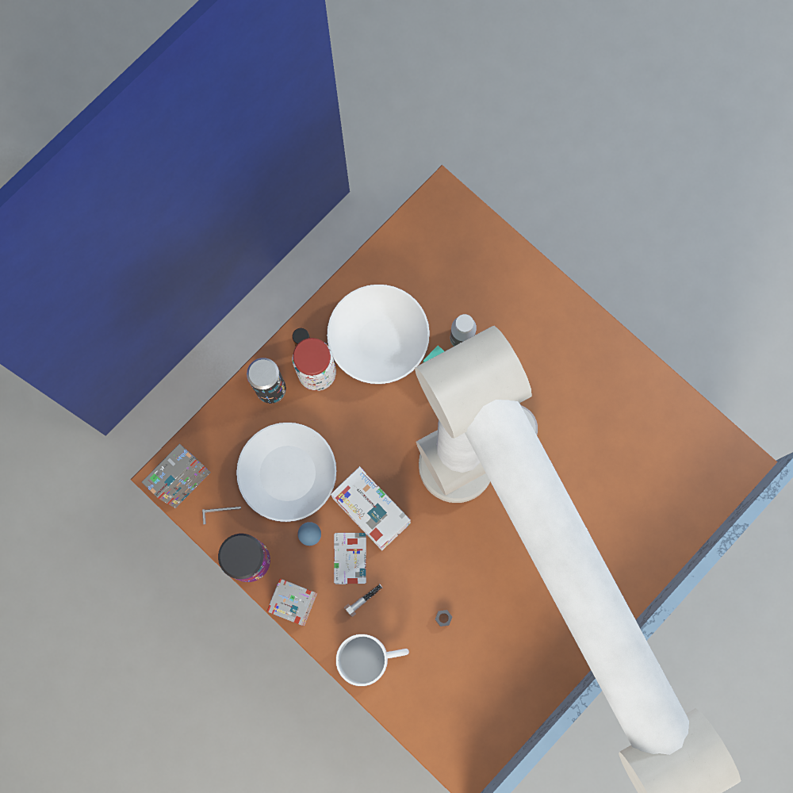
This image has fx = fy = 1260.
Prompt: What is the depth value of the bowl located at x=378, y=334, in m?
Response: The depth is 2.2 m.

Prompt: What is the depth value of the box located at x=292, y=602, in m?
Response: The depth is 2.1 m.

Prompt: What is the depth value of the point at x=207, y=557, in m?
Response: The depth is 2.8 m.

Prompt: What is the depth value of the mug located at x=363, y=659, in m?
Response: The depth is 2.1 m.

